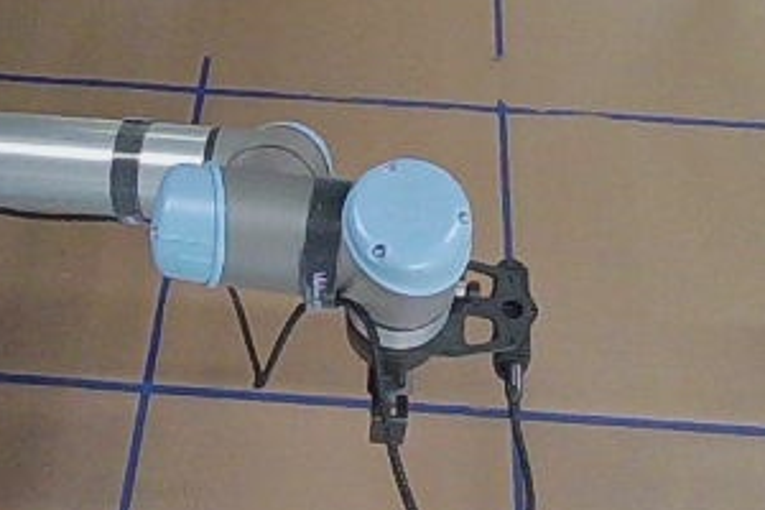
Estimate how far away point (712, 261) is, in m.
1.110
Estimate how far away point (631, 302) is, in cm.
108.3
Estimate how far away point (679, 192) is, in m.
1.167
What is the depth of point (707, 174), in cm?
118.2
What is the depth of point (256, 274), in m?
0.571
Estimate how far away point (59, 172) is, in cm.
70.2
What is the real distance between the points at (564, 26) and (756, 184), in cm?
32.7
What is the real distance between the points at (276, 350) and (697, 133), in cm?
61.1
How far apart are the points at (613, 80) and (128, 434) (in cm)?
76.1
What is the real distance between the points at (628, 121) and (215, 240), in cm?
81.1
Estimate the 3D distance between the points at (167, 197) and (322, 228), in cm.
9.7
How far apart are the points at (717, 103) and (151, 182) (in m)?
0.849
